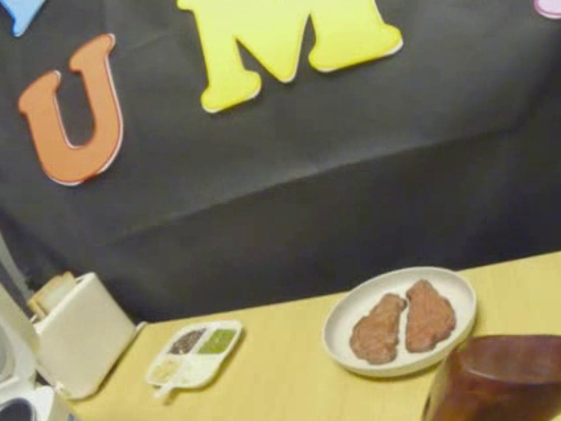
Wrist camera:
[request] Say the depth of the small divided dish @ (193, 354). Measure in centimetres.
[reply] about 61.8 centimetres
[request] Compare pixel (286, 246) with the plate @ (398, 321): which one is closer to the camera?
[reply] the plate @ (398, 321)
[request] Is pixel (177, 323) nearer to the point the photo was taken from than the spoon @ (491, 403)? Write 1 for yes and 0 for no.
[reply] 0
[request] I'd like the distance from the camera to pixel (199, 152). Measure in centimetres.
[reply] about 74.3 centimetres
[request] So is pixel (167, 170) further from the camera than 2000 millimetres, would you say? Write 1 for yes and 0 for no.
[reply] 0
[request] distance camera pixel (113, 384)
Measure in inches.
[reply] about 26.0 inches
